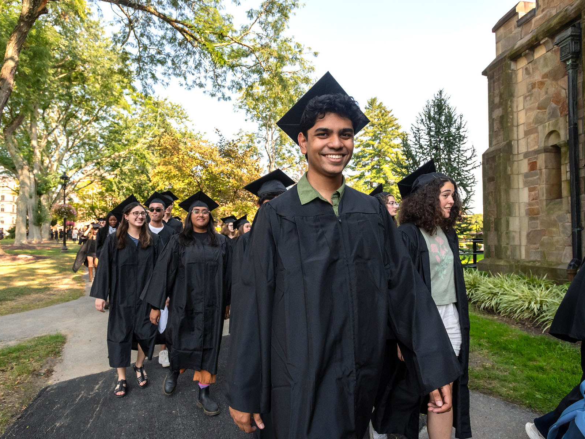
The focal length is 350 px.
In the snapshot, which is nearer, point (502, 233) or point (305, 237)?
point (305, 237)

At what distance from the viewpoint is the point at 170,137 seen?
77.9 feet

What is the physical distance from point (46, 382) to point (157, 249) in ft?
6.45

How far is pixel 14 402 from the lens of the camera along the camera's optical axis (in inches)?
142

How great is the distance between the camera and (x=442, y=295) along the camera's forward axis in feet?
8.74

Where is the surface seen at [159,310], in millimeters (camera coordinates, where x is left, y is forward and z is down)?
(1486, 3872, 1009)

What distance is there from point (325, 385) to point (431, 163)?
2.26 meters

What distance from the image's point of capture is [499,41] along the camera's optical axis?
9409 millimetres

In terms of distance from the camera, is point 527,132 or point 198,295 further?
point 527,132

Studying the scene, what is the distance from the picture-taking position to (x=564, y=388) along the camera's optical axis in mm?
3595

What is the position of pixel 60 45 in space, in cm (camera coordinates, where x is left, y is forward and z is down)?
(1378, 2056, -1031)

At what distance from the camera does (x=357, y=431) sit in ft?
5.30

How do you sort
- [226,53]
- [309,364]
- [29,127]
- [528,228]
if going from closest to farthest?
[309,364] < [528,228] < [226,53] < [29,127]

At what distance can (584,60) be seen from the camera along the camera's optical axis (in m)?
6.66

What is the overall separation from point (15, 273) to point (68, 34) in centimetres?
1457

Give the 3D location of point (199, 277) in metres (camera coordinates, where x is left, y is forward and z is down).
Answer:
(1.05, 3.92, 0.65)

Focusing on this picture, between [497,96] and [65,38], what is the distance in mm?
22537

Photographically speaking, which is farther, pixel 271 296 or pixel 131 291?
pixel 131 291

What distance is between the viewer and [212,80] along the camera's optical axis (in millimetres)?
13333

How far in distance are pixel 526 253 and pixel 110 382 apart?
8.99 metres

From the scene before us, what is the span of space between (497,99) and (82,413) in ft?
35.7

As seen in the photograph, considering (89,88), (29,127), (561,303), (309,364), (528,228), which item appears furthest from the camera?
(29,127)

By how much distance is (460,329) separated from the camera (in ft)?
8.81
